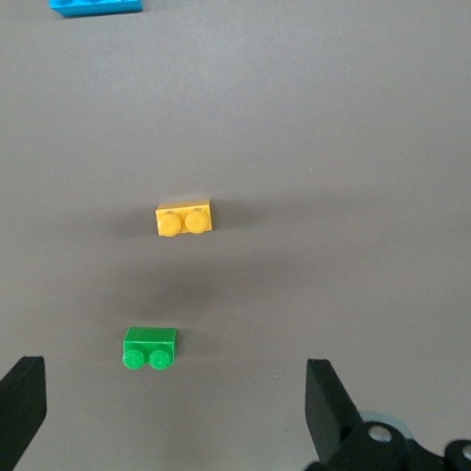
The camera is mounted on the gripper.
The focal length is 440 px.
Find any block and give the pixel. (182, 220)
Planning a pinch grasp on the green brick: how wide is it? 0.067 m
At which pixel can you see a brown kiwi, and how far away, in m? I can't see the brown kiwi here.
